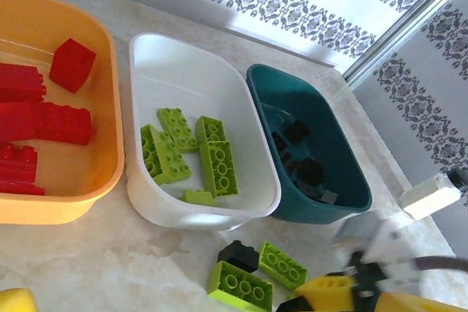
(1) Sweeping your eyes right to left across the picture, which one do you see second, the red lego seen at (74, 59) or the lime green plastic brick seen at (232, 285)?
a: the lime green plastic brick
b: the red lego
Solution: b
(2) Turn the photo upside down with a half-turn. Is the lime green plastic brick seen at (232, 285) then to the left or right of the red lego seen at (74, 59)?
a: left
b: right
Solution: a
